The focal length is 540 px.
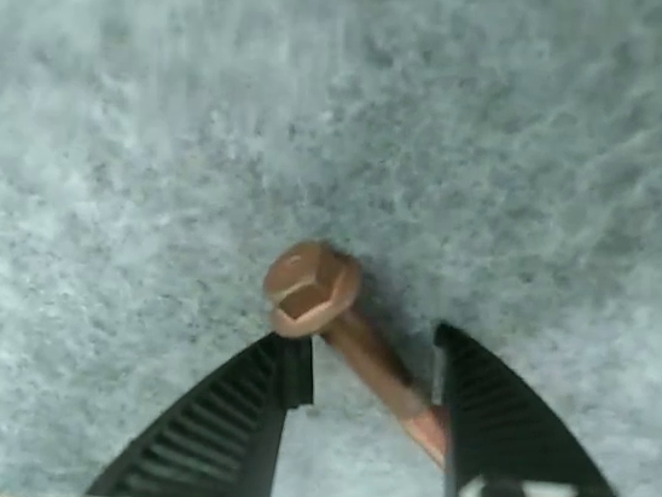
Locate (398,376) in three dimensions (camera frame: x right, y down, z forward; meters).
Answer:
(0.015, 0.028, 0.119)

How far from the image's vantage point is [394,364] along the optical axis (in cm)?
11.9

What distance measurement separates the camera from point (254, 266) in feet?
0.38

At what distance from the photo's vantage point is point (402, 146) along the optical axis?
0.09m

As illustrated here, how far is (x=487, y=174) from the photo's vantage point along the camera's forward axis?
95mm

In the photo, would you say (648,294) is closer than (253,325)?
Yes

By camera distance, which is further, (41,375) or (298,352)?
(41,375)

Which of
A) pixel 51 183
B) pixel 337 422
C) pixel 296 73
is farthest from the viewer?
pixel 337 422

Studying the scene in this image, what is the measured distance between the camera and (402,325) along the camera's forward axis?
0.12 m

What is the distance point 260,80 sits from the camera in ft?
0.30

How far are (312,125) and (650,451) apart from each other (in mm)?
108

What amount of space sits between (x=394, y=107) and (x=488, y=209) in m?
0.03

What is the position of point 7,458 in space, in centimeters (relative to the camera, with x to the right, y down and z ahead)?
(-10.0, 6.5, 17.2)

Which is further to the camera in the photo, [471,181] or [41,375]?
[41,375]

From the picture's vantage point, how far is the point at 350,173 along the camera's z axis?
99 mm

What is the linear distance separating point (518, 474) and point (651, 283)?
0.155 ft

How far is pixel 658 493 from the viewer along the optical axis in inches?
5.23

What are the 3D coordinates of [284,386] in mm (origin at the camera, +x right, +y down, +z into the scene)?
(-10, 29, 113)

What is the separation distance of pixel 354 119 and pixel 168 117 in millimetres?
34

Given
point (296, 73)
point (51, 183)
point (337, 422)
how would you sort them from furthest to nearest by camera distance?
point (337, 422)
point (51, 183)
point (296, 73)

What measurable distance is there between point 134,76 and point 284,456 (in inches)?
4.09

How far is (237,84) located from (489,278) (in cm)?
6.0

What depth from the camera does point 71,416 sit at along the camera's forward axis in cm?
15.4
